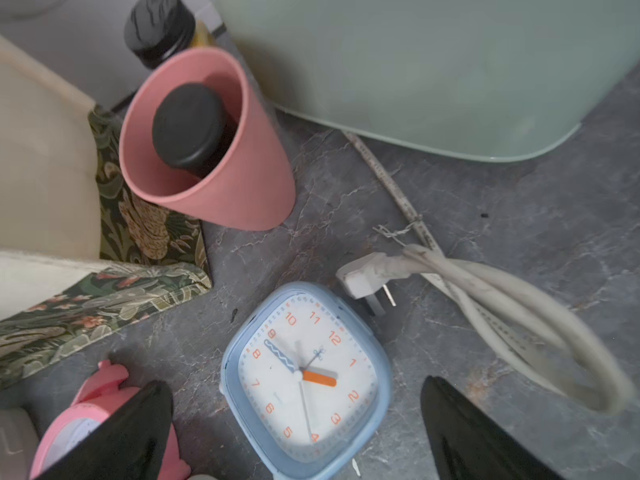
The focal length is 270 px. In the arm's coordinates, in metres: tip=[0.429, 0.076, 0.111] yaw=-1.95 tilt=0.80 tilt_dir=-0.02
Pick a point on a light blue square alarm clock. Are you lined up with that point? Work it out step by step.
Light blue square alarm clock: at (307, 382)
Going straight down, the gripper lands at: (340, 362)
Gap right in the picture ~ -0.021 m
Gap up in the picture ~ -0.012 m
Picture right, in the arm's axes = (cos(yaw), sin(yaw)) = (cos(-1.95), sin(-1.95)) = (-0.370, -0.929)
Picture up, in the arm's axes = (-sin(yaw), cos(yaw)) = (0.929, -0.370)
Move = gap right * picture right + gap up * picture up = -0.021 * (-0.370, -0.929) + (-0.012) * (0.929, -0.370) = (-0.003, 0.024) m
Goal = tip + move = (0.429, 0.076) + (-0.003, 0.024) = (0.426, 0.100) m
Distance to move = sqrt((-0.003)**2 + 0.024**2) = 0.024 m
Lined up (within 0.02 m)? 0.024 >= 0.02, so no
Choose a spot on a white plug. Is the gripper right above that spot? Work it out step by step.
White plug: at (361, 278)
Going straight down, the gripper lands at: (340, 362)
Gap right in the picture ~ 0.016 m
Gap up in the picture ~ 0.045 m
Picture right, in the arm's axes = (cos(yaw), sin(yaw)) = (cos(-1.95), sin(-1.95)) = (-0.370, -0.929)
Picture up, in the arm's axes = (-sin(yaw), cos(yaw)) = (0.929, -0.370)
Move = gap right * picture right + gap up * picture up = 0.016 * (-0.370, -0.929) + 0.045 * (0.929, -0.370) = (0.036, -0.032) m
Goal = tip + move = (0.429, 0.076) + (0.036, -0.032) = (0.465, 0.044) m
Distance to move = sqrt(0.036**2 + (-0.032)**2) = 0.048 m
Lined up (within 0.02 m)? 0.048 >= 0.02, so no
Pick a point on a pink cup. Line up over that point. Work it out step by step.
Pink cup: at (253, 187)
Going straight down, the gripper lands at: (340, 362)
Gap right in the picture ~ -0.033 m
Gap up in the picture ~ 0.087 m
Picture right, in the arm's axes = (cos(yaw), sin(yaw)) = (cos(-1.95), sin(-1.95)) = (-0.370, -0.929)
Picture up, in the arm's axes = (-sin(yaw), cos(yaw)) = (0.929, -0.370)
Move = gap right * picture right + gap up * picture up = -0.033 * (-0.370, -0.929) + 0.087 * (0.929, -0.370) = (0.093, -0.002) m
Goal = tip + move = (0.429, 0.076) + (0.093, -0.002) = (0.522, 0.074) m
Distance to move = sqrt(0.093**2 + (-0.002)**2) = 0.093 m
Lined up before moving (within 0.02 m)? 0.093 >= 0.02, so no
